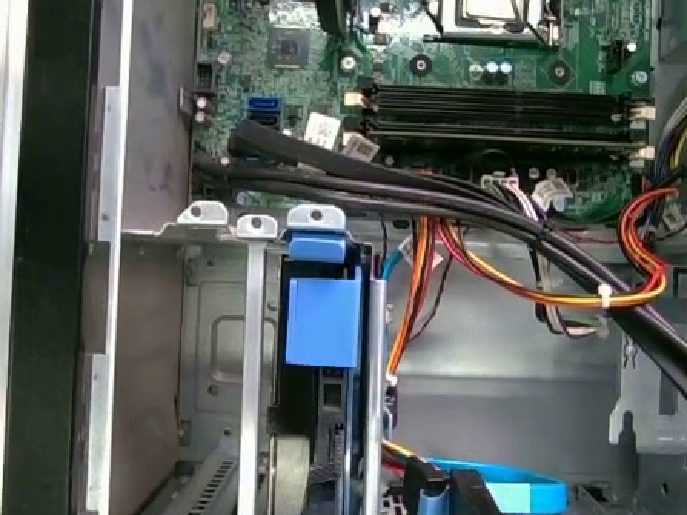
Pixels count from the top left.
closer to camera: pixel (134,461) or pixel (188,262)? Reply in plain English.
Pixel (134,461), it seems.
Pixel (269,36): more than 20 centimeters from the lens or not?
yep
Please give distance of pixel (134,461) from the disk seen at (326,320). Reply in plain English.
Estimated: 12.7 centimeters.
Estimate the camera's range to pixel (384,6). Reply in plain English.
It's 32.4 centimeters away.
